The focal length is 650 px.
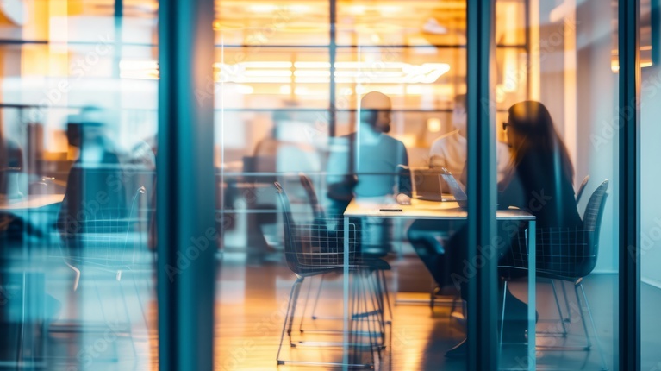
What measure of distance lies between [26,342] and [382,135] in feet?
8.20

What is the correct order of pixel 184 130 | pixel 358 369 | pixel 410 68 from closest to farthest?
pixel 184 130 < pixel 358 369 < pixel 410 68

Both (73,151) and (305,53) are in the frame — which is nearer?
(73,151)

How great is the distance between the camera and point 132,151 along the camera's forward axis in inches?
84.2

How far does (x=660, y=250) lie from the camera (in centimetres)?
243

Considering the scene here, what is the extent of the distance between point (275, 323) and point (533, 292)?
155 cm

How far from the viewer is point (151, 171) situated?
213cm

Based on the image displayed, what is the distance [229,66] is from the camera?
12.1ft

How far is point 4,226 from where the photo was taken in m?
2.21

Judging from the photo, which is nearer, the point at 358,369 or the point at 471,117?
the point at 471,117

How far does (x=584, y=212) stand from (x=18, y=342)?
6.81ft

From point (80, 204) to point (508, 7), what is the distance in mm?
1628

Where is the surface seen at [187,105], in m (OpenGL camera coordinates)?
(-0.46, 0.26, -2.08)

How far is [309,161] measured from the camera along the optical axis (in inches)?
178

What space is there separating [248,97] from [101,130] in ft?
5.68

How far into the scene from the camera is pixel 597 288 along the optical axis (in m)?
2.44

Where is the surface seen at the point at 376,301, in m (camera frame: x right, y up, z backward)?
(0.25, -0.63, -3.56)

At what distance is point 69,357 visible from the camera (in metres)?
2.17

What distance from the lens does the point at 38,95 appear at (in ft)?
7.08

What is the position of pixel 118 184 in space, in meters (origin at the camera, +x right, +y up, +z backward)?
(-0.72, 0.00, -2.18)

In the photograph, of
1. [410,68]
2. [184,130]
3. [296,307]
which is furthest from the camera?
[410,68]

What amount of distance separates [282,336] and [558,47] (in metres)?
2.03
